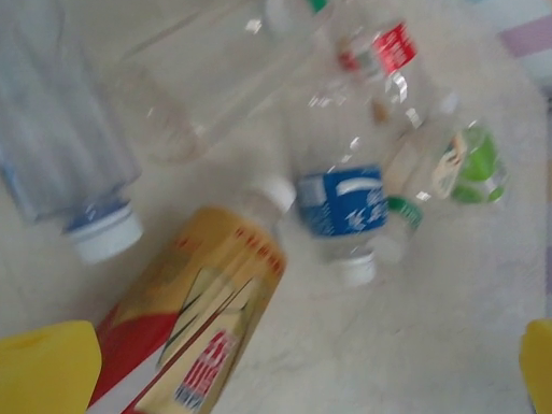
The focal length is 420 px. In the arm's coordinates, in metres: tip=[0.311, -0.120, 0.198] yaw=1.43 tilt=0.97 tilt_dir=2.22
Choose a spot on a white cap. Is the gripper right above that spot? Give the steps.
White cap: at (100, 240)
Going straight down, the gripper lands at: (58, 293)
Gap right in the image ~ 0.004 m
Gap up in the image ~ 0.026 m
Image right, in the arm's axes = (cos(yaw), sin(yaw)) = (cos(1.43), sin(1.43)) = (0.140, 0.990)
Image up, in the arm's axes = (-sin(yaw), cos(yaw)) = (-0.990, 0.140)
Move = gap right * image right + gap up * image up = 0.004 * (0.140, 0.990) + 0.026 * (-0.990, 0.140) = (-0.025, 0.008) m
New position = tip + move = (0.311, -0.120) + (-0.025, 0.008) = (0.286, -0.112) m
Distance to move = sqrt((-0.025)**2 + 0.008**2) = 0.026 m
Lined up (within 0.02 m)? 0.026 >= 0.02, so no
